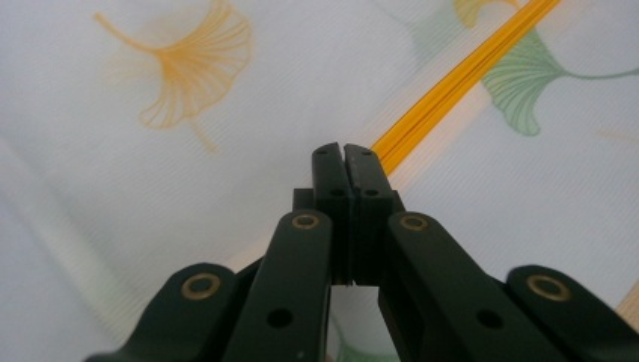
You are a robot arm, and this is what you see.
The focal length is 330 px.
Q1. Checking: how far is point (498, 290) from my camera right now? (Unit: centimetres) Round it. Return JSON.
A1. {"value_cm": 5}

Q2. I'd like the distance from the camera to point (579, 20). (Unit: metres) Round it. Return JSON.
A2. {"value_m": 0.14}

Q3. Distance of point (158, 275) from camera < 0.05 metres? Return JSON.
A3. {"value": false}

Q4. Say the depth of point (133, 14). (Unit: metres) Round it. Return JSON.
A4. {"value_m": 0.13}

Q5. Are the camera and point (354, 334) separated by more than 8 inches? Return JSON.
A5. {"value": false}

